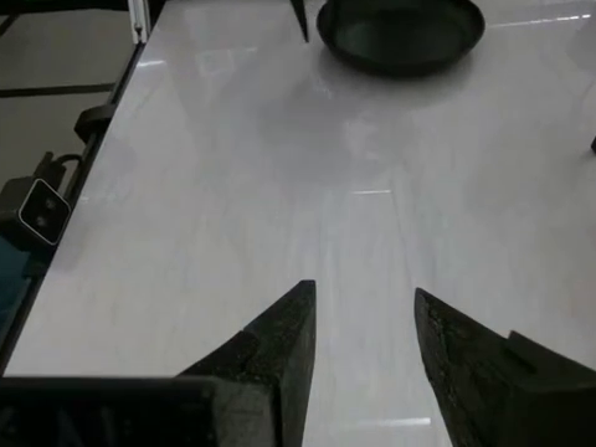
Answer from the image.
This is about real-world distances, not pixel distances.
the spot at pixel (51, 291) / the spot at pixel (240, 232) distance ... 0.150 metres
range to the spot at pixel (51, 291) ... 0.318 metres
distance the spot at pixel (352, 171) to the spot at pixel (509, 71) ... 0.230 metres
closest to lens, the spot at pixel (255, 343) or the spot at pixel (509, 71) ... The spot at pixel (255, 343)
straight-line distance the spot at pixel (428, 414) to the spot at pixel (277, 207) ... 0.193 metres
greater camera distance (the spot at pixel (428, 414), the spot at pixel (240, 232)) ... The spot at pixel (240, 232)
distance from camera to the spot at pixel (352, 171) ... 0.361 metres
